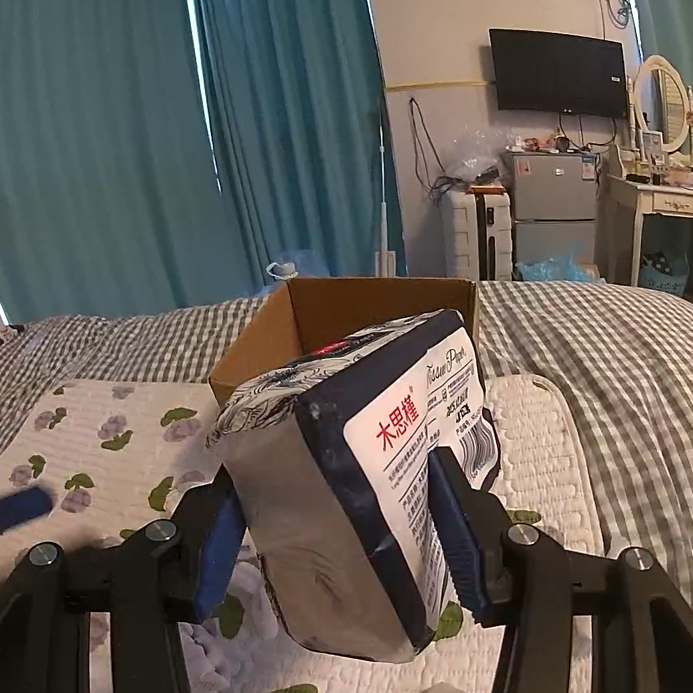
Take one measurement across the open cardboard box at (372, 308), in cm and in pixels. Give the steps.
Actual size ≈ 25.8 cm
Edges: (225, 352), (467, 280)
Size in pixels = √((467 - 225)² + (352 - 280)²) = 252 px
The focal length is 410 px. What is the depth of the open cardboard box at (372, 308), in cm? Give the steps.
Depth = focal length · actual size / size in pixels = 410 · 25.8 / 252 = 42.0 cm
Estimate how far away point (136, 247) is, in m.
1.446
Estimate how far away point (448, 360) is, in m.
0.134
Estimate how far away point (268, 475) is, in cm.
9.0
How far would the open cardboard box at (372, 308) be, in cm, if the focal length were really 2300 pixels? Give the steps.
Depth = focal length · actual size / size in pixels = 2300 · 25.8 / 252 = 235.5 cm
